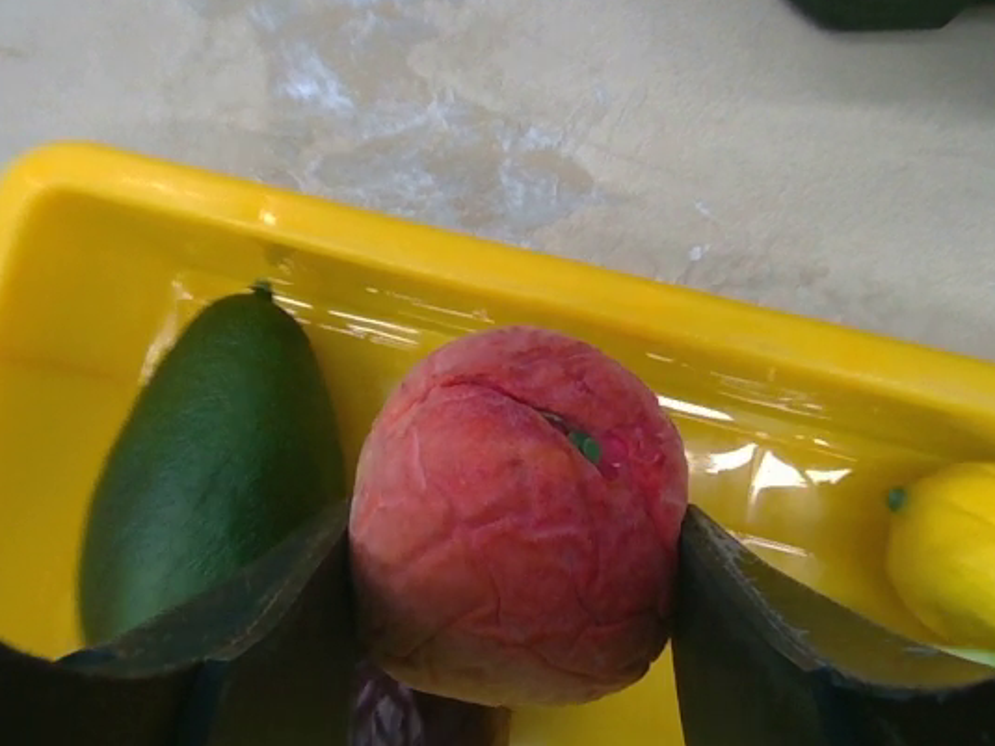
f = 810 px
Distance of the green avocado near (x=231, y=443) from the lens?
17.3 centimeters
